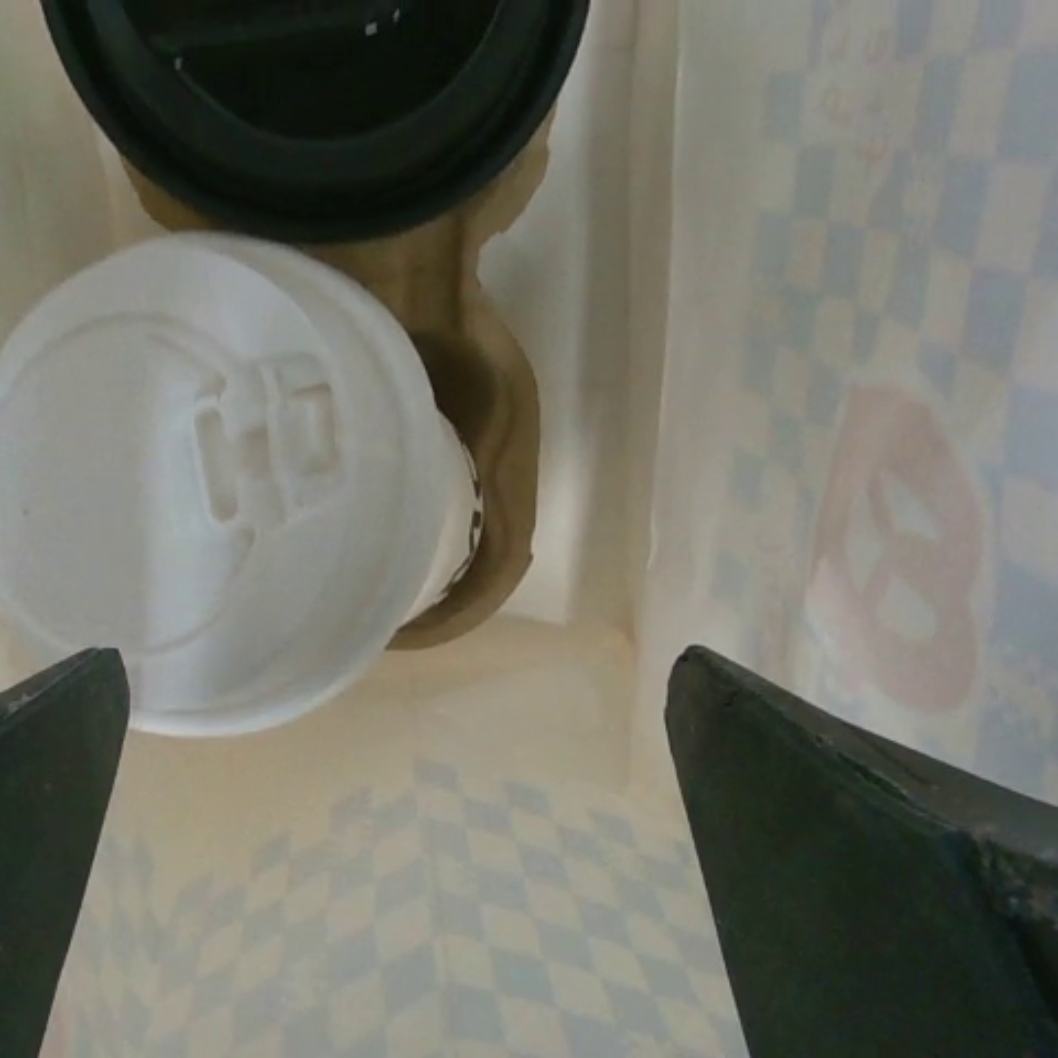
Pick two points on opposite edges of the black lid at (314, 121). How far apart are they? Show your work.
Real span: about 7.3 cm
Edge pixels: (98, 121), (541, 121)
Span in pixels = 541 - 98 = 443 px
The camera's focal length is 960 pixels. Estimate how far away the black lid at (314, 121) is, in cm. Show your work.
Depth = focal length * real span / span in pixels = 960 * 7.3 / 443 = 15.8 cm
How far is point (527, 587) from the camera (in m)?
0.335
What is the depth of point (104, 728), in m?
0.141
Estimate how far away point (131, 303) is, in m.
0.160
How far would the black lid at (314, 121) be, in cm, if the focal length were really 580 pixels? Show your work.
Depth = focal length * real span / span in pixels = 580 * 7.3 / 443 = 9.6 cm
